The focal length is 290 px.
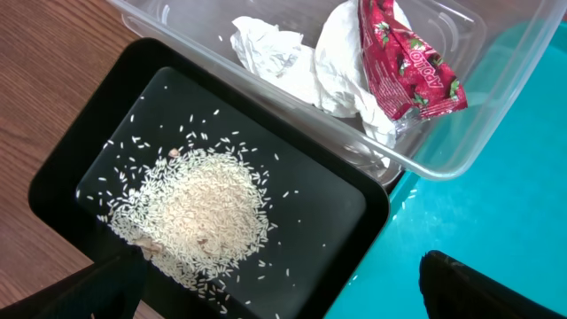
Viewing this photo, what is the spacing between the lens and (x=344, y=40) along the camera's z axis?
0.240 m

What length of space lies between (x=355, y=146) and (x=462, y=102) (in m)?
0.088

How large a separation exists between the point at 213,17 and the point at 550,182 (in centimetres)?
35.4

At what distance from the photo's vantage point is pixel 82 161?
0.921 ft

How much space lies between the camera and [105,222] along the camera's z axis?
283mm

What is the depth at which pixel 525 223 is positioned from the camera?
0.252 m

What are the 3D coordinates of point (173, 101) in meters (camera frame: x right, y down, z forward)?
(-0.112, -0.059, 0.289)

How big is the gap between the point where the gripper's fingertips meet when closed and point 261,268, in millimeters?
184

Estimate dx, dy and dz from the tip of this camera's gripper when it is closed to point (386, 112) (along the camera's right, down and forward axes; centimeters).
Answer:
(7.8, -6.9, 12.1)

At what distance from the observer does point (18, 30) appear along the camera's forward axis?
0.316 metres

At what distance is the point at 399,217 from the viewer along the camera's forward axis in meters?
0.261

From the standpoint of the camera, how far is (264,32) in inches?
8.41

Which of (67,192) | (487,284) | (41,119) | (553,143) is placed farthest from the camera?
(41,119)

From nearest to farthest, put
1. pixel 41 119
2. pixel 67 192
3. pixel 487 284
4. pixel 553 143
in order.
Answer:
pixel 487 284
pixel 553 143
pixel 67 192
pixel 41 119

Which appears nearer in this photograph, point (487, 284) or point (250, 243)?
point (487, 284)

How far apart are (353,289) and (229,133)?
0.608ft

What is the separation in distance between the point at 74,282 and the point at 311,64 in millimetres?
229

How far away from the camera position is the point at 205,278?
269 millimetres

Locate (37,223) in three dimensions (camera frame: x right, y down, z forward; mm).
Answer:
(-253, 65, 291)

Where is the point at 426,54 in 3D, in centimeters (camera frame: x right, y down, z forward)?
(10.3, -7.6, 20.7)

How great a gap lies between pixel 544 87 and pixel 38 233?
51.0 cm

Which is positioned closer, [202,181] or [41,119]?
[202,181]

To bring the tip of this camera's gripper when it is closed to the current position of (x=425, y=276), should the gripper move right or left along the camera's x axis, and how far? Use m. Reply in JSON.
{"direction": "right", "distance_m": 0.047}

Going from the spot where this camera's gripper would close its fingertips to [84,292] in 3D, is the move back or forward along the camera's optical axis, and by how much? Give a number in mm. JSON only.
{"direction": "back", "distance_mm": 29}

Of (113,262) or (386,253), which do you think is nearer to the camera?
(113,262)

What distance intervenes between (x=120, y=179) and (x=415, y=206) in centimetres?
28.4

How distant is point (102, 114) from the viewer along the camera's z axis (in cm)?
26.9
